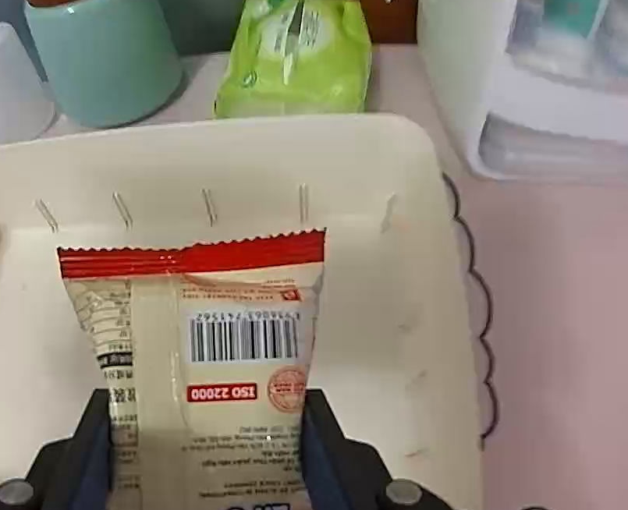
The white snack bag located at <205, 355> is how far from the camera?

Approximately 11.0 cm.

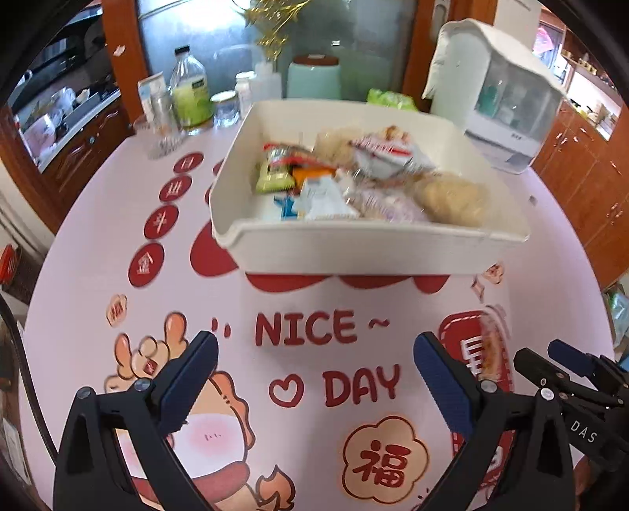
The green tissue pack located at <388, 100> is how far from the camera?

Approximately 34.9 cm.

